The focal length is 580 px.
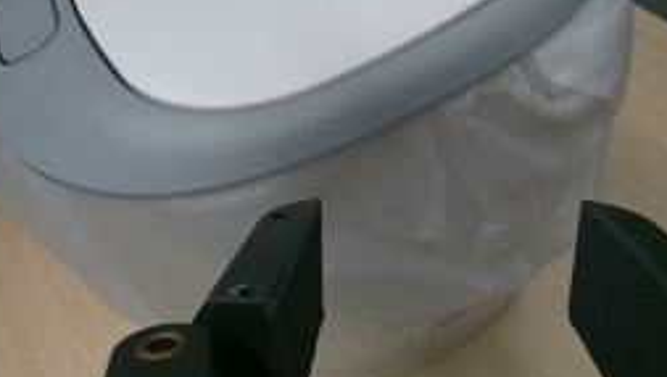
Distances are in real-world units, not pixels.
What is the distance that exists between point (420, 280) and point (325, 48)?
78 mm

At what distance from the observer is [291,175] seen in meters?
0.147

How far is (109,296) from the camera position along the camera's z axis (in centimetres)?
22.8

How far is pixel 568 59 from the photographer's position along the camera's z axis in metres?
0.153

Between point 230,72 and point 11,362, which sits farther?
point 11,362

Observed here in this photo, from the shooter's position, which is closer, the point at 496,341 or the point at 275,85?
the point at 275,85

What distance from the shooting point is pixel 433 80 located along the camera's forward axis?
14.4cm

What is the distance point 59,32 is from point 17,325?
1.038 ft

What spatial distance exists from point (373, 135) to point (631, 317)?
81 mm

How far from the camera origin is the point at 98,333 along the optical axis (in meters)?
0.406

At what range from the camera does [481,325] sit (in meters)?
0.344

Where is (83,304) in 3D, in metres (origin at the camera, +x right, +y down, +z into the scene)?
(-0.175, 0.082, 0.421)

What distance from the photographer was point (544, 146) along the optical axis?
16.4cm

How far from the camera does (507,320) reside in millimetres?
351

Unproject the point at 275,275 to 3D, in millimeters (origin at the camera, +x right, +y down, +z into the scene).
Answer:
(-7, 12, 78)

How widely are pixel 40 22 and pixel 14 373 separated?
0.306 meters

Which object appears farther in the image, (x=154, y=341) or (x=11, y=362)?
(x=11, y=362)

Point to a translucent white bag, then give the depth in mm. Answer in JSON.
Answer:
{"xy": [454, 212], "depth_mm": 166}
